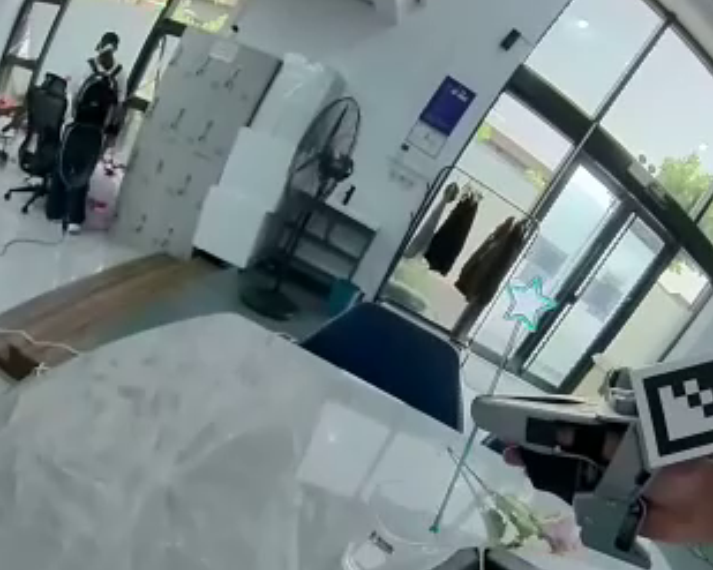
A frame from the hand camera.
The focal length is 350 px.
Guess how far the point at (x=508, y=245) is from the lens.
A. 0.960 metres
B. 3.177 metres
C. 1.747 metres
B
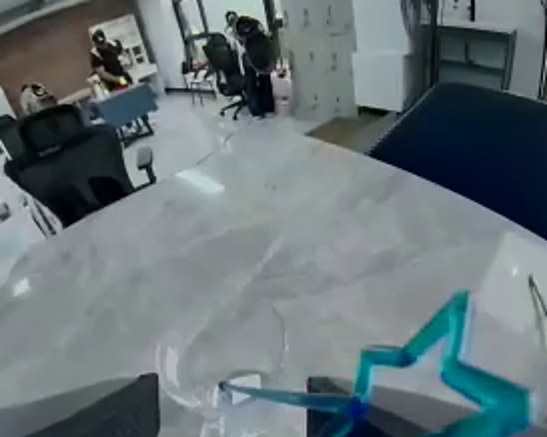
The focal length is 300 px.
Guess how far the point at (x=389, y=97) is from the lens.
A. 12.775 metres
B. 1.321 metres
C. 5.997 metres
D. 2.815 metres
D
